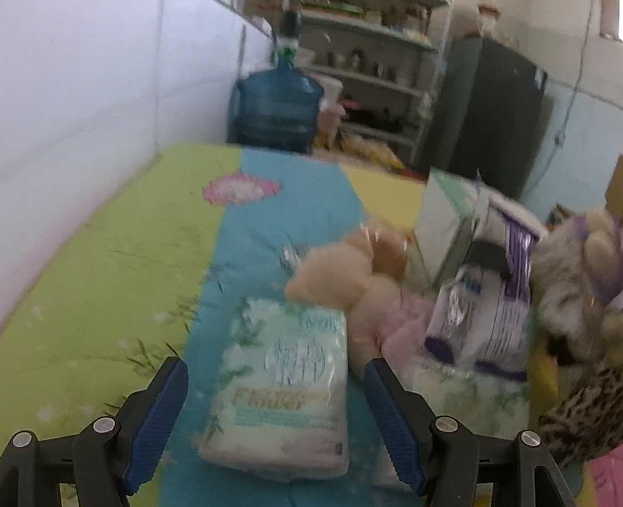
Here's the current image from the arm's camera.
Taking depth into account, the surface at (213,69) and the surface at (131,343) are 63.6 centimeters apart.
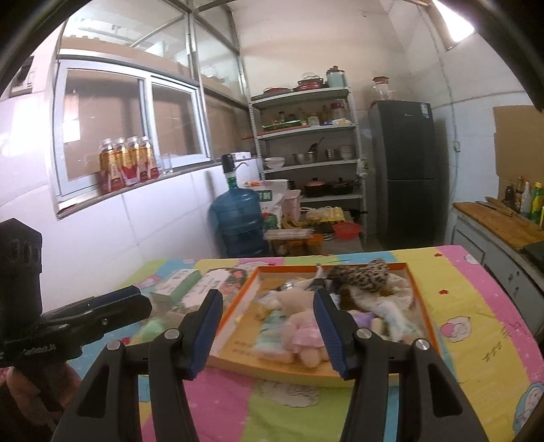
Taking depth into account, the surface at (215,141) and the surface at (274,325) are 160.1 centimeters apart.
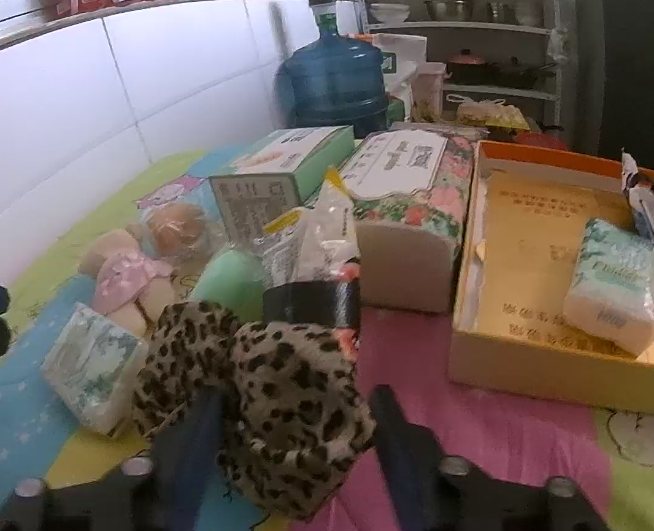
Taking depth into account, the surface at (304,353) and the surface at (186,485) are 4.7 centimeters apart.
